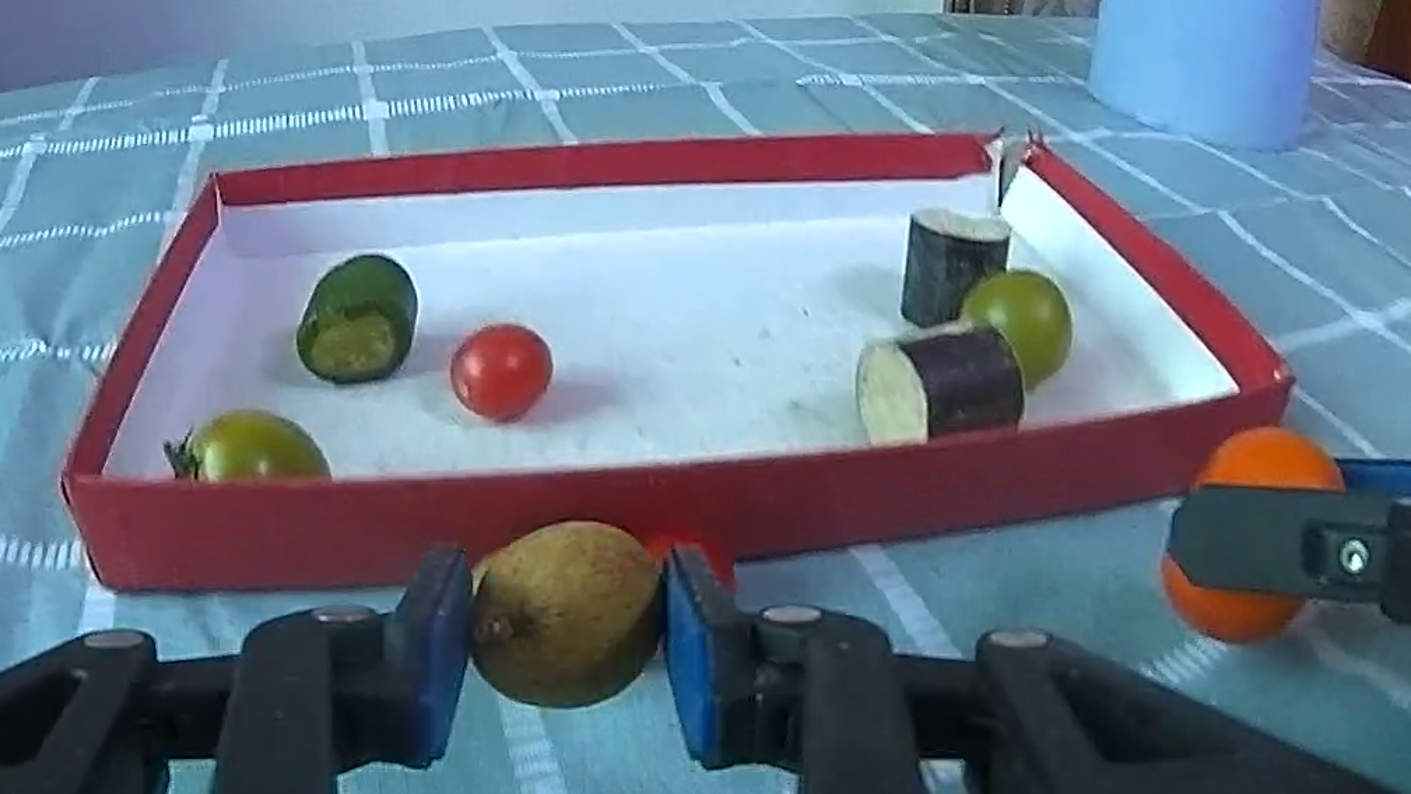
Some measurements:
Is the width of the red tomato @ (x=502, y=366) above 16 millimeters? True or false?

True

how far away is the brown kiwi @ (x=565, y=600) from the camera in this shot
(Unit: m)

0.138 meters

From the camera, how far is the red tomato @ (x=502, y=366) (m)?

0.274 meters

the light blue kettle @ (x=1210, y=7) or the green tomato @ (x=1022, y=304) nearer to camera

The green tomato

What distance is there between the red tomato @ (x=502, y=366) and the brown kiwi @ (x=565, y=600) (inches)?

5.5 inches

